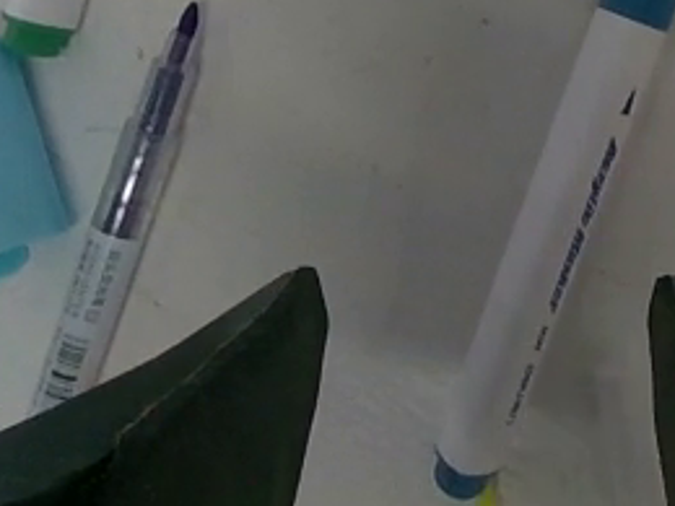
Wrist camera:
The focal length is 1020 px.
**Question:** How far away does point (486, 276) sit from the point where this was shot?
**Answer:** about 0.19 m

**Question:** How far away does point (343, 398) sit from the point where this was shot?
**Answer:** about 0.20 m

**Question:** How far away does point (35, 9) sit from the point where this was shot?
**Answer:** about 0.19 m

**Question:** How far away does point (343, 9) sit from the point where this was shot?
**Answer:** about 0.19 m

